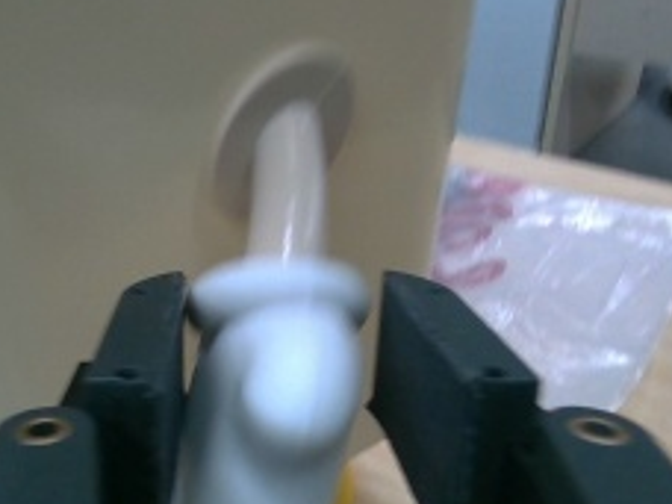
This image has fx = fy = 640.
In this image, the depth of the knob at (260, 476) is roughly 0.078 metres.
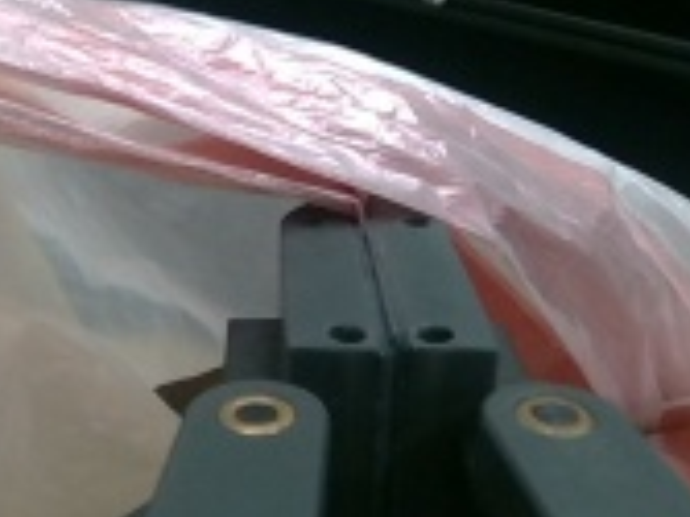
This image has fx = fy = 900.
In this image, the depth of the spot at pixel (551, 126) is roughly 1.127 metres.
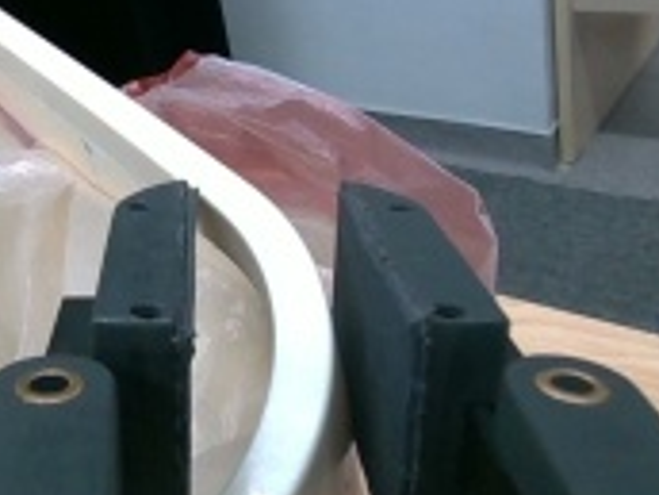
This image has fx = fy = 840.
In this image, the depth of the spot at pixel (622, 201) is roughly 1.597 metres.
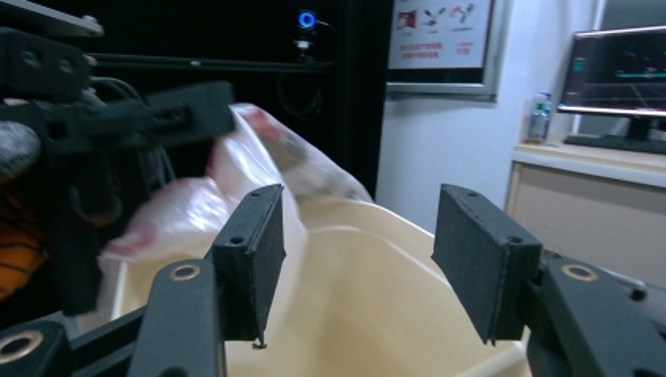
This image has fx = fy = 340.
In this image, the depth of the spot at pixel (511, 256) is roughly 0.070 metres.
